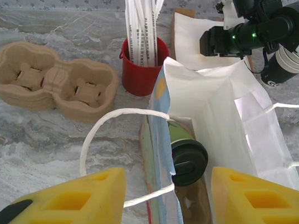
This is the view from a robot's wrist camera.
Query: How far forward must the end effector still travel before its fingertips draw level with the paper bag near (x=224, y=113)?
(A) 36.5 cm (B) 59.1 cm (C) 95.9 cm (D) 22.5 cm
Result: (D)
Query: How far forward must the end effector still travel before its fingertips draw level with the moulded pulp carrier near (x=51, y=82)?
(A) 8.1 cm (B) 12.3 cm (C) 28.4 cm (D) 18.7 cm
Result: (C)
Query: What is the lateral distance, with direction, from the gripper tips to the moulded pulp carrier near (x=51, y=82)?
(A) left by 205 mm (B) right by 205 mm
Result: (A)
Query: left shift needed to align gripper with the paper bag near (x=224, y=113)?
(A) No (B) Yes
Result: (A)
